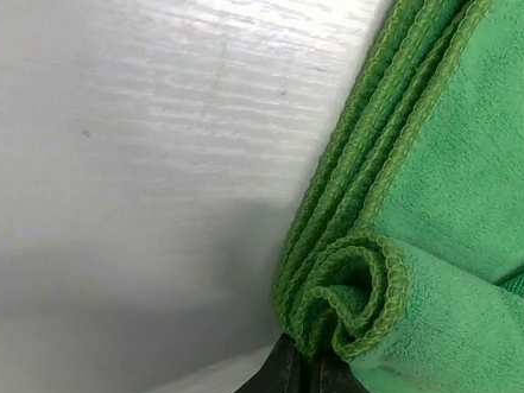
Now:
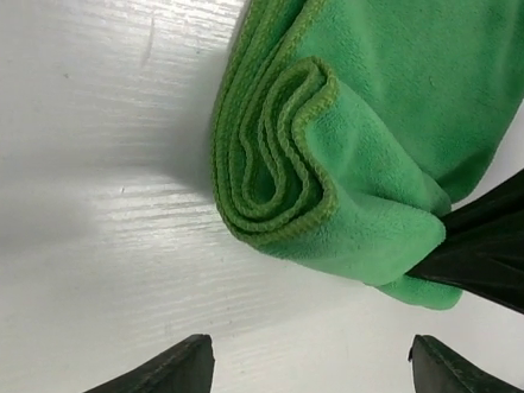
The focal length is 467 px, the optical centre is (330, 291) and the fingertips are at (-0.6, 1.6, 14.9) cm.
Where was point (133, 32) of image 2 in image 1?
[192, 64]
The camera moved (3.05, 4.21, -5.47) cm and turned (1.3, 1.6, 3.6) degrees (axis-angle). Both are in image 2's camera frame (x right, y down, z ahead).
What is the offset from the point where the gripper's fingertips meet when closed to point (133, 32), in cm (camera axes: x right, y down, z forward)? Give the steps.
In image 1: (192, 64)
Lens distortion: small
Without the rotation = (192, 64) rotated by (-1.3, -1.6, -3.6) degrees = (166, 84)
Shift in y = 84 − 32 = 52 px
Pixels from centre = 84 − 291 = -207 px
Depth = (focal length × move down − pixels from centre × move ahead) ÷ shift = (467 × 4.21 − (-207) × (-5.47)) ÷ 52 = (1966.07 − 1132.29) ÷ 52 = 833.78 ÷ 52 = 16.0 cm
Right of the camera = (x − centre x) × depth ÷ focal length = (133 − 330) × 16.0 ÷ 467 = -6.7 cm
Down from the camera = (y − centre y) × depth ÷ focal length = (32 − 291) × 16.0 ÷ 467 = -8.9 cm
Offset = (right, down, depth) − fingertips = (-6.7, -8.9, 16.0) − (-0.6, 1.6, 14.9) = (-6.1, -10.5, 1.1) cm
Between the fingers? no
